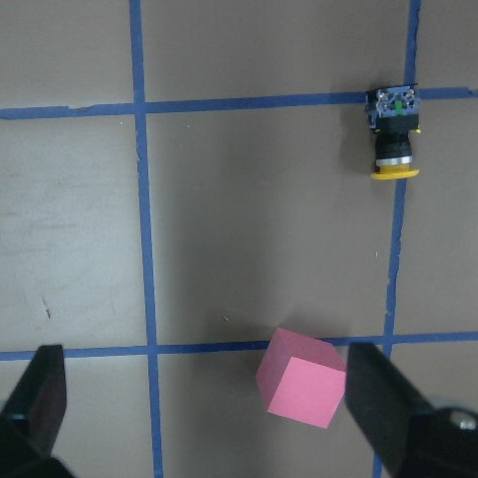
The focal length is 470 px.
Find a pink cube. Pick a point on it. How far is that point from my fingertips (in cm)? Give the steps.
Where the fingertips would meet: at (205, 352), depth: about 15.9 cm
Pink cube: at (302, 370), depth: about 40.9 cm
Forward = object depth - fingertip depth = 40.9 - 15.9 = 25.0 cm
Right of the fingertips: about 10.3 cm
Down from the fingertips: about 7.6 cm
Distance = sqrt(forward^2 + right^2 + down^2) = sqrt(25.0^2 + 10.3^2 + 7.6^2) = 28.1 cm
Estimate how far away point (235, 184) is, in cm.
42.9
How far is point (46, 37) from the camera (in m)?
0.397
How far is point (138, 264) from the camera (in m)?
0.447
